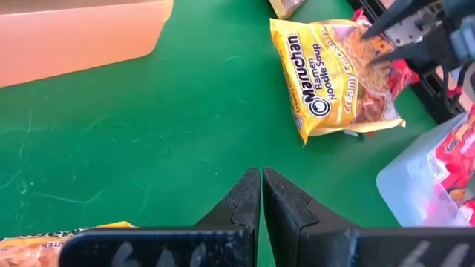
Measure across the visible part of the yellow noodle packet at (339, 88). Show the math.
Actual size ≈ 12.5 cm
Opposite edges: (324, 21), (349, 129)
Apparent size = √((349 - 324)² + (129 - 21)²) = 111 px
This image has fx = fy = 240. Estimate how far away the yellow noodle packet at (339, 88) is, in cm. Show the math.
Distance = focal length · actual size / apparent size = 240 · 12.5 / 111 = 27.0 cm
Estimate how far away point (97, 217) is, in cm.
16.0
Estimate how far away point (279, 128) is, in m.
0.25
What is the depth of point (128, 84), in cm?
20.5
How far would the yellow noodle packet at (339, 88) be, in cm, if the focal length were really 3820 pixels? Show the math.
Distance = focal length · actual size / apparent size = 3820 · 12.5 / 111 = 430.2 cm
